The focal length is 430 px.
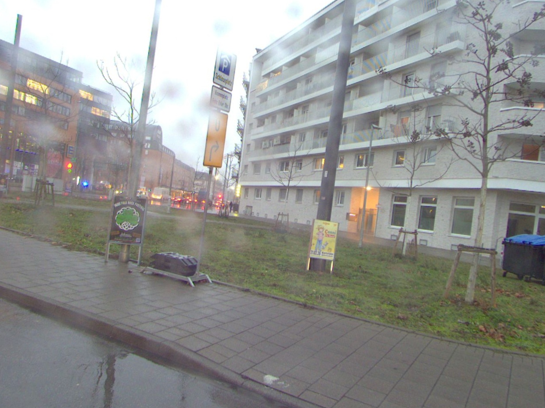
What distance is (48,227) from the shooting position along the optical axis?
11.7 meters

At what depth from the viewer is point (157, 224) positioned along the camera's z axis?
1737 centimetres

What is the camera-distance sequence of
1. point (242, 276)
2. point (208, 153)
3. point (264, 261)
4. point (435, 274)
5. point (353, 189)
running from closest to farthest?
point (208, 153)
point (242, 276)
point (264, 261)
point (435, 274)
point (353, 189)

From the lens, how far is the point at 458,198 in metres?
27.5

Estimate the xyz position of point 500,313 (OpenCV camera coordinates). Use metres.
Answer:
(3.88, 1.80, 7.40)

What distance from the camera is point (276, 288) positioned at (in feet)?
25.1

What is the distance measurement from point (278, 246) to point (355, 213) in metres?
23.3

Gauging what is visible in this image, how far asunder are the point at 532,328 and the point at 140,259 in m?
6.87

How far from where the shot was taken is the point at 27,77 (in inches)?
624

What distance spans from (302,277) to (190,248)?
380 centimetres

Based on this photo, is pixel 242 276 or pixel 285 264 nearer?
pixel 242 276

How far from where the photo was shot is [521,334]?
21.4 ft

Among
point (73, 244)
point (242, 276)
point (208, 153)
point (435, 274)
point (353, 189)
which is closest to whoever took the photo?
point (208, 153)

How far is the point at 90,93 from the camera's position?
674 inches

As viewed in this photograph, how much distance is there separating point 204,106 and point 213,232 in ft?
37.1

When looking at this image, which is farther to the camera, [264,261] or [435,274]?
[435,274]

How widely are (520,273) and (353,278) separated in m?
7.58

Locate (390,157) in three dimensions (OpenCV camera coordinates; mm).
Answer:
(8837, -3330, 32386)

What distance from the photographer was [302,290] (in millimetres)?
7626

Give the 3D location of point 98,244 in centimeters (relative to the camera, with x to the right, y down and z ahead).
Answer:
(-417, 93, 996)

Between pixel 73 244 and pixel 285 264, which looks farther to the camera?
pixel 285 264

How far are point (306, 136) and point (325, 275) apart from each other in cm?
3546

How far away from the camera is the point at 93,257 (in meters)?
8.31
